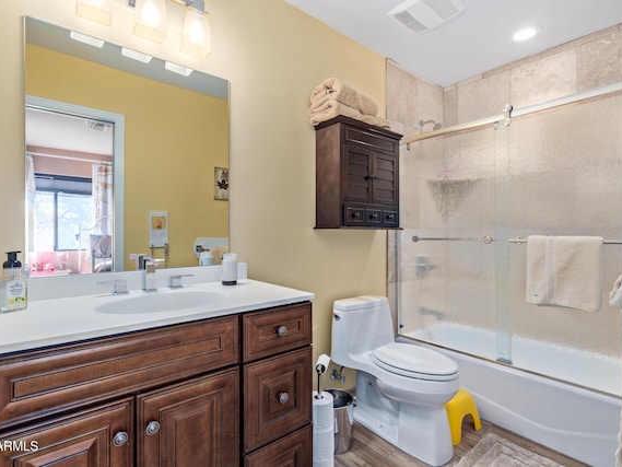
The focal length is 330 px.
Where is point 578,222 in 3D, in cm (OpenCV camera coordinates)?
(166, -7, 205)

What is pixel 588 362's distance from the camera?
2.03 m

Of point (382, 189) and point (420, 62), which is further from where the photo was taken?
point (420, 62)

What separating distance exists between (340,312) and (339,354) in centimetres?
25

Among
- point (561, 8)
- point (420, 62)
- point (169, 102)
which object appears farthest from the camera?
point (420, 62)

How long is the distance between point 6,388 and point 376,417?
1806mm

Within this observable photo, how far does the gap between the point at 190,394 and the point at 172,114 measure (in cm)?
120

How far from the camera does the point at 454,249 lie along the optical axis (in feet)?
8.14

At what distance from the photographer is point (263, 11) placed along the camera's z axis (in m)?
1.79

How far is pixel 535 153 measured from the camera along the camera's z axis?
2137mm

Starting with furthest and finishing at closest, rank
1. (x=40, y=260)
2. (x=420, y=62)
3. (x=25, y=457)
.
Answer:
(x=420, y=62), (x=40, y=260), (x=25, y=457)

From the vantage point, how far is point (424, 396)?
1.61 metres

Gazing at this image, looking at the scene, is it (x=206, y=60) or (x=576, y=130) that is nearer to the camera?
(x=206, y=60)

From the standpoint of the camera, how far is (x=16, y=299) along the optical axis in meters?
1.03

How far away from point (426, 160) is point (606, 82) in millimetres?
1142

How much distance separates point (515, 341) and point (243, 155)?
2110 millimetres

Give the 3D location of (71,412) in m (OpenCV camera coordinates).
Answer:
(-0.57, 0.43, 0.79)

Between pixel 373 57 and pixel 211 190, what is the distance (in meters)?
1.62

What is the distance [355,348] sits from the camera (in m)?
2.00

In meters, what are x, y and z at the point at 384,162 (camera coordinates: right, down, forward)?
(0.47, -0.46, 2.14)

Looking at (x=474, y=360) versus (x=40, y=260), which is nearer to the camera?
(x=40, y=260)

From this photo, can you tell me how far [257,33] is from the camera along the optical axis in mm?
1766

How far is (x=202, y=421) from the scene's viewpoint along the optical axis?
990mm
